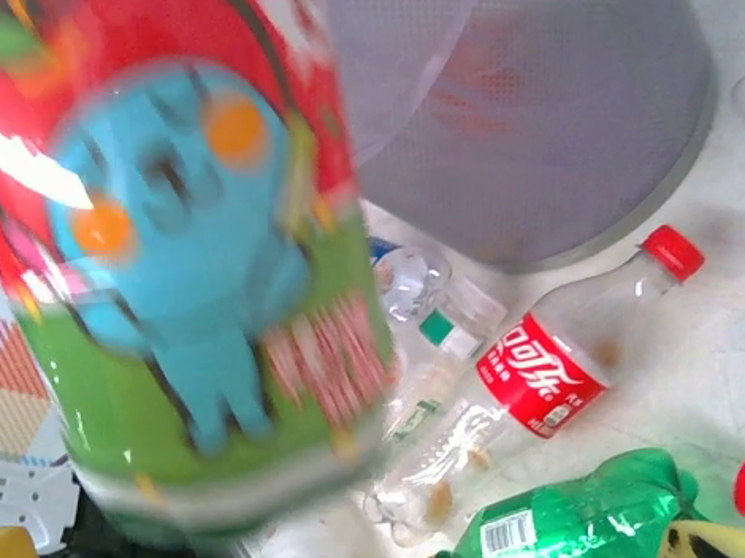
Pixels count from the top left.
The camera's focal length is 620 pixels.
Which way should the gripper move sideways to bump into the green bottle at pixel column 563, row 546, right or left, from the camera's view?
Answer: Right.
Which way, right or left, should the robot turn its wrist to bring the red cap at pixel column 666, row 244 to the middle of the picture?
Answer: Right.
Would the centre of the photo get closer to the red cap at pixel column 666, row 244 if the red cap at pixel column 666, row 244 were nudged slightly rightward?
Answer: No.
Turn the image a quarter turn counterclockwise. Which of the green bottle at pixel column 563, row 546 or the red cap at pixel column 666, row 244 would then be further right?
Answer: The green bottle.
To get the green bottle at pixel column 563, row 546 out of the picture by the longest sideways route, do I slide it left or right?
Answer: Left.
